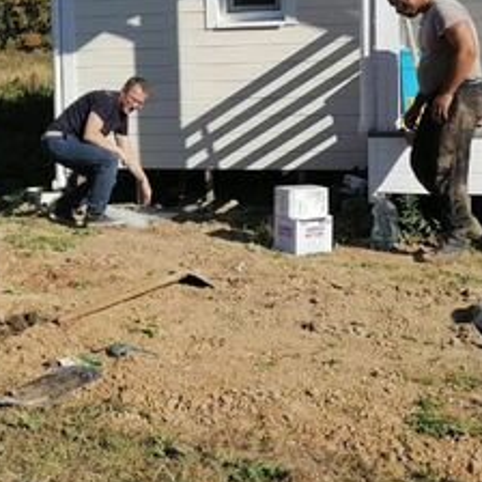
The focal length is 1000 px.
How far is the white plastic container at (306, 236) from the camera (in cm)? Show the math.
Endpoints: (273, 240), (333, 234)
Physical size ~ 40.7 cm
Size in pixels = sqrt((333 - 273)**2 + (240 - 234)**2) = 60 px
Depth = focal length * physical size / size in pixels = 1000 * 40.7 / 60 = 678.3 cm
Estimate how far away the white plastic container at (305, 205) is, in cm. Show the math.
Endpoints: (273, 203), (329, 202)
Physical size ~ 38.3 cm
Size in pixels = sqrt((329 - 273)**2 + (203 - 202)**2) = 56 px
Depth = focal length * physical size / size in pixels = 1000 * 38.3 / 56 = 683.9 cm
